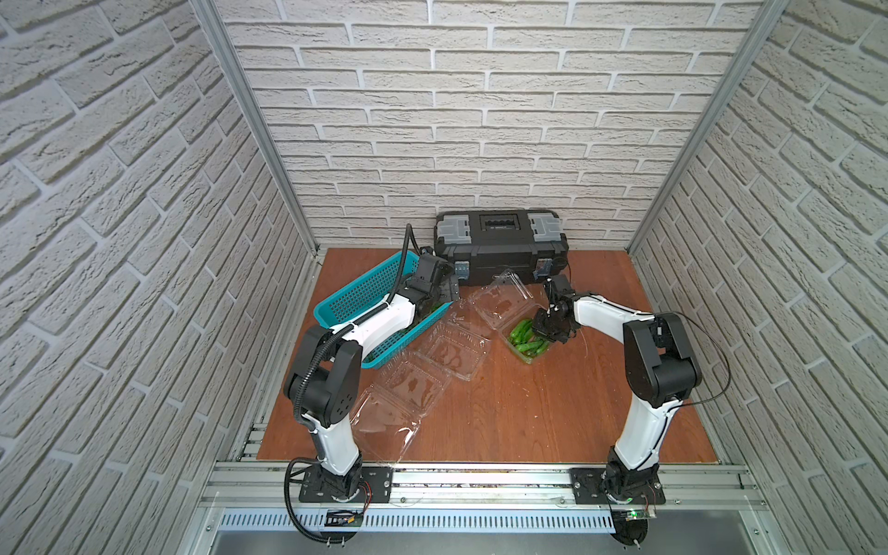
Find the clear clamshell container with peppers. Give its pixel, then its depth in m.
(392, 407), 0.834 m
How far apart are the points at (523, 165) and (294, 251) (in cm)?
81.2
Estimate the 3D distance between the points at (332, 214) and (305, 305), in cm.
32.6
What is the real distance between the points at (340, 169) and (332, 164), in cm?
2.5
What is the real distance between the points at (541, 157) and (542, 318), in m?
0.48
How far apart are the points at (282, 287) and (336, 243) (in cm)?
27.2
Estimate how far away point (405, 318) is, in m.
0.64
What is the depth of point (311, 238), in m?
1.22
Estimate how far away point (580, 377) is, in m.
0.93
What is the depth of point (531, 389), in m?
0.91
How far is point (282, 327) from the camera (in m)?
1.07
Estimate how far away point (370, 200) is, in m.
1.12
